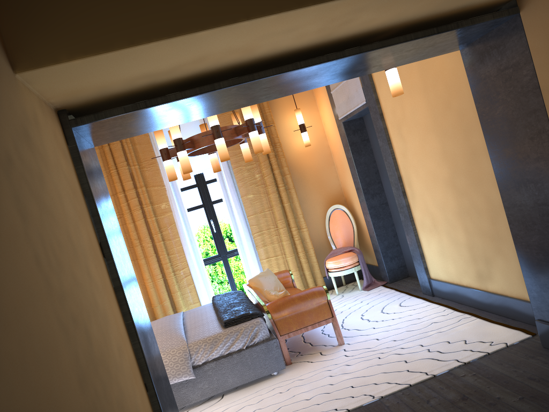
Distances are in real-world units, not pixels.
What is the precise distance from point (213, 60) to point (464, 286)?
11.1ft

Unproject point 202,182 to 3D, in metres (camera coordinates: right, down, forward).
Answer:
(-1.02, -0.47, 6.75)

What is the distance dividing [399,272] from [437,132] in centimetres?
251

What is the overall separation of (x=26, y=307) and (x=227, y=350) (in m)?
3.16

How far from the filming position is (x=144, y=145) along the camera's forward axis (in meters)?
6.20

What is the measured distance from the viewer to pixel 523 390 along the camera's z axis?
112 inches

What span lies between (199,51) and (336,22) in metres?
0.64

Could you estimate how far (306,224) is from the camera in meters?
6.77

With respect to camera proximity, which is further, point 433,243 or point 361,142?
point 361,142

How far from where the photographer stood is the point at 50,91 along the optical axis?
1893mm

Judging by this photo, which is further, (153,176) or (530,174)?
(153,176)

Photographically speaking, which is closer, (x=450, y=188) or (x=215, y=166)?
(x=450, y=188)

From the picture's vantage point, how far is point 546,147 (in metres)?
2.74

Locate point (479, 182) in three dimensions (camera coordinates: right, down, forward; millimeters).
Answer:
(1633, -266, 3796)

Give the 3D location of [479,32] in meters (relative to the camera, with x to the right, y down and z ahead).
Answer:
(1.22, -1.09, 2.83)

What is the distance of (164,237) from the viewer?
625 centimetres

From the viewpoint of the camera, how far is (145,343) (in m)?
2.36

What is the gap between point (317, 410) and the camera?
3328 millimetres

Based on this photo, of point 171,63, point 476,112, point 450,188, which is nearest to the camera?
point 171,63

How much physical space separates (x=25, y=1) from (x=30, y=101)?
34 centimetres

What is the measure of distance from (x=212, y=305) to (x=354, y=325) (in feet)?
5.20

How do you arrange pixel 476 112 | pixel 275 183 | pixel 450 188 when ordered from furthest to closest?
pixel 275 183 > pixel 450 188 > pixel 476 112

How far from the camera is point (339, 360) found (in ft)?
13.5
